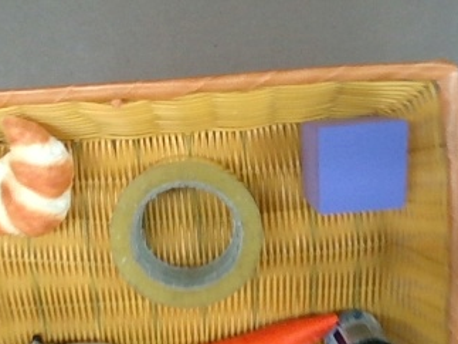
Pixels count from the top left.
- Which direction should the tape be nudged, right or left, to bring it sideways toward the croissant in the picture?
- left
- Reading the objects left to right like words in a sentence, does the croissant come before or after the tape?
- before
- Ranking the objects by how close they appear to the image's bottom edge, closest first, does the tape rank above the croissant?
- yes
